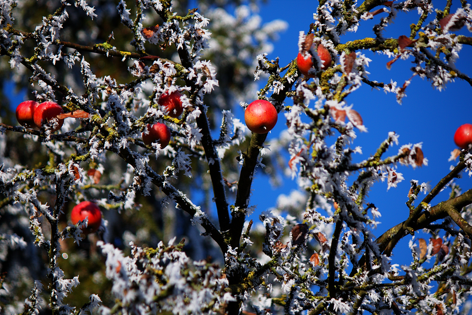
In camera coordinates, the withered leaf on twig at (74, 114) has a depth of 63.2 cm.
